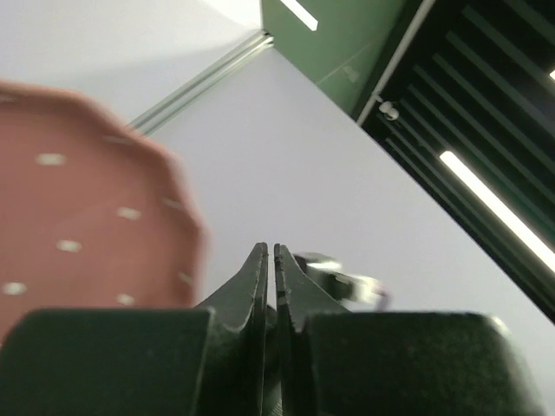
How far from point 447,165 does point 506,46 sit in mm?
967

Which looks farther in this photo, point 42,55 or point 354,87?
point 354,87

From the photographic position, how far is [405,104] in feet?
7.998

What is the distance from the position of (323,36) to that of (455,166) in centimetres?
152.9

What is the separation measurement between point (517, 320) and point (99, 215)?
72.4 cm

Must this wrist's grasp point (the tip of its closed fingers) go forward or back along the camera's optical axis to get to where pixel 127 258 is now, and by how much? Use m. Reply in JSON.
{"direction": "forward", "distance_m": 0.035}

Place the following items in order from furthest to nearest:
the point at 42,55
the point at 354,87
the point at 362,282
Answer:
the point at 354,87, the point at 42,55, the point at 362,282

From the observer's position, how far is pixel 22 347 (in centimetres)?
3.2

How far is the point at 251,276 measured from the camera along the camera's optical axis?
0.104 m

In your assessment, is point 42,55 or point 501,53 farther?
point 501,53

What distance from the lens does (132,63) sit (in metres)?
0.584

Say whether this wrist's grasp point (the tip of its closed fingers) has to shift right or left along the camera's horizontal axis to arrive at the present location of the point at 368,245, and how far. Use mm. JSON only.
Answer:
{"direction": "right", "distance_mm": 176}

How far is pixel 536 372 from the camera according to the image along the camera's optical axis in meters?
0.597

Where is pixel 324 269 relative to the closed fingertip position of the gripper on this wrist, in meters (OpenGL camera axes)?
(0.037, -0.025, -0.109)

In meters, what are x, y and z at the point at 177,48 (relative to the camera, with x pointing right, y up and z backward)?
(-0.193, 0.310, -0.637)

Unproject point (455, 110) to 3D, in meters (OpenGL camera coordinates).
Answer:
(1.096, 0.625, -2.077)

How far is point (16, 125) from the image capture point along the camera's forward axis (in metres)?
0.176

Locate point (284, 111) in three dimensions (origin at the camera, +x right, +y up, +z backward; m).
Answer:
(0.013, 0.219, -0.741)

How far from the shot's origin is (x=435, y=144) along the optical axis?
2476mm

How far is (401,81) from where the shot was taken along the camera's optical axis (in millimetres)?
2278

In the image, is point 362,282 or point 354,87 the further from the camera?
point 354,87

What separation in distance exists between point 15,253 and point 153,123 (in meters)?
0.576

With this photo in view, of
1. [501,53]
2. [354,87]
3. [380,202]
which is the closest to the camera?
[380,202]

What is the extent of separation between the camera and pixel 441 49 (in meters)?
1.925

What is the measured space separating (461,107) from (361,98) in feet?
2.357

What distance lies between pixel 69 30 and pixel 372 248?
1.979 feet

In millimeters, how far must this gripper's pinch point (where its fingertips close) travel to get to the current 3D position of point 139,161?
92
